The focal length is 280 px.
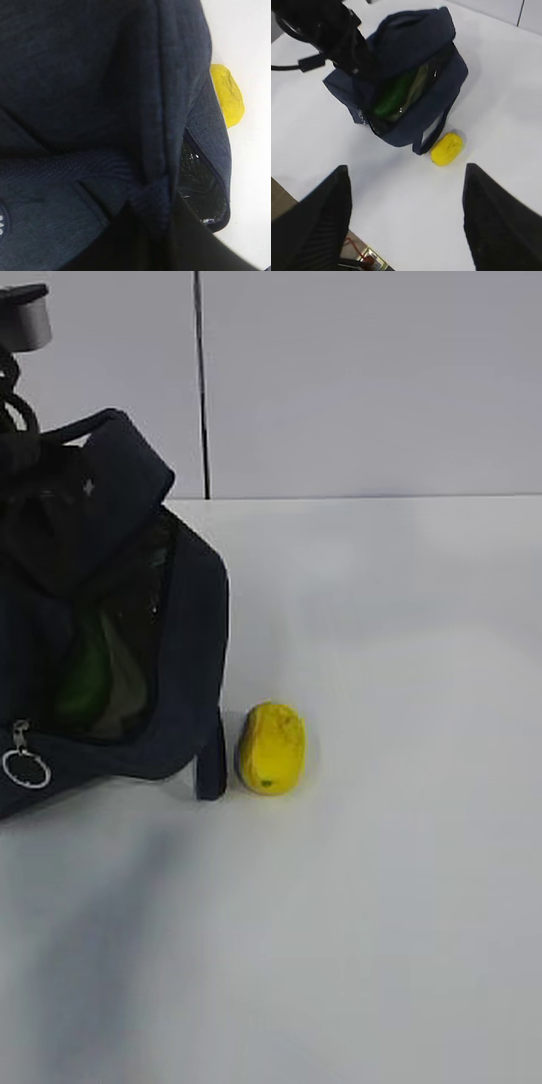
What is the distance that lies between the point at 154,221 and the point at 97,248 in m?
0.022

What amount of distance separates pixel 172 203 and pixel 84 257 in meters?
0.037

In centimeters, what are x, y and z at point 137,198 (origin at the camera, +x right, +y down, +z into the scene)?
(0.1, 2.2, 9.9)

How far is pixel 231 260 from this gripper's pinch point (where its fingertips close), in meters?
0.058

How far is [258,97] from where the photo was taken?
12.88 inches

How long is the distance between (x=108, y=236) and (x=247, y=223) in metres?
0.304

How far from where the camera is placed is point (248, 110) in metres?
0.326

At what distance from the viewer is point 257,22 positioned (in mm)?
298

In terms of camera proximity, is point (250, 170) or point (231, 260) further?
point (250, 170)

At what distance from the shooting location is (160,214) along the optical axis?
0.089 metres

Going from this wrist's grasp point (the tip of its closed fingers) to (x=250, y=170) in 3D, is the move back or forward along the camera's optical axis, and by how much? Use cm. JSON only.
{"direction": "forward", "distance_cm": 21.0}

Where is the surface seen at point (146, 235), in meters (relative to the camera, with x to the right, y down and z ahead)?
(0.003, 0.028, 0.079)

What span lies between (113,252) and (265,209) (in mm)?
322

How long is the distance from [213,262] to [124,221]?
30 mm

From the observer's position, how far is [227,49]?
11.92 inches

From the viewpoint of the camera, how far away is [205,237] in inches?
2.97

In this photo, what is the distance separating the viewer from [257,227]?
1.110 ft

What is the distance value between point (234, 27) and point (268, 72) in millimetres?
72

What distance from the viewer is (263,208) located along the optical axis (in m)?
0.338

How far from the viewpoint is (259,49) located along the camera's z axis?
0.312 meters

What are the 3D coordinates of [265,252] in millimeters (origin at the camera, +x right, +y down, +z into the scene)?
(161, 144, 344)
